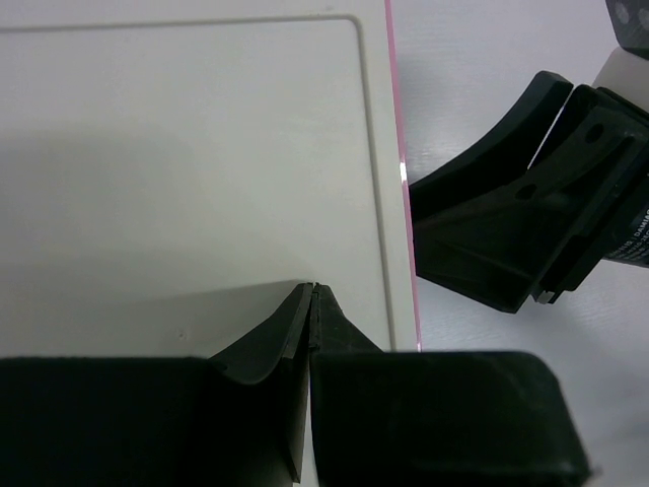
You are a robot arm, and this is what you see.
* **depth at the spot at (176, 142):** 0.133 metres
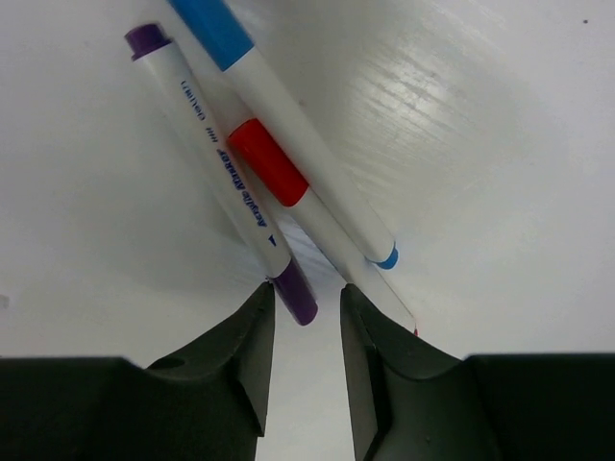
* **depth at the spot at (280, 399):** 0.208 metres
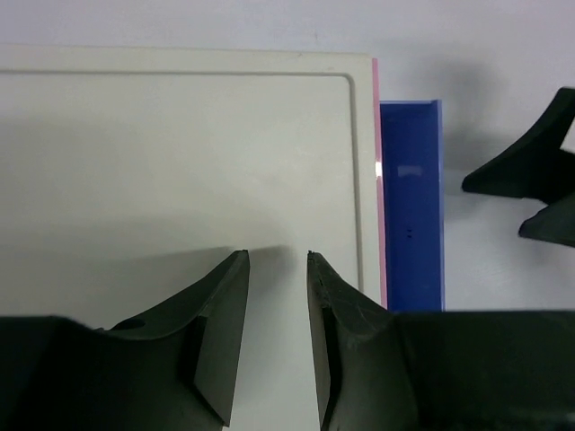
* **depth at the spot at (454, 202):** 0.375 metres
